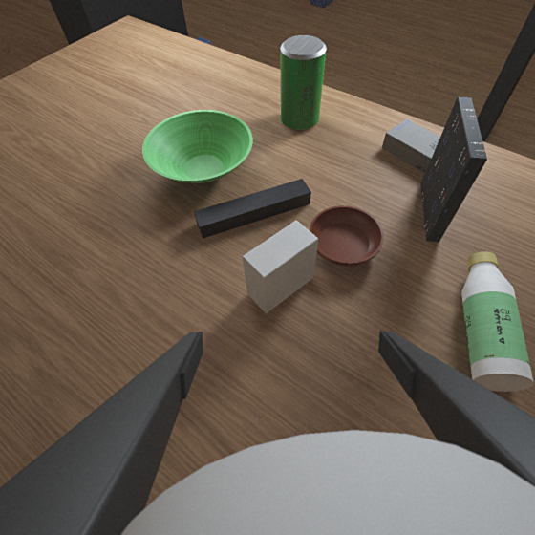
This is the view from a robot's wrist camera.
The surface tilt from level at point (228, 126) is 49 degrees.
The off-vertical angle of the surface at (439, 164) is 0 degrees.
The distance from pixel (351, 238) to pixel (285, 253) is 13.7 centimeters.
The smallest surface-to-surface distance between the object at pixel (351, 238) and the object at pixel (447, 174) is 6.2 centimeters.
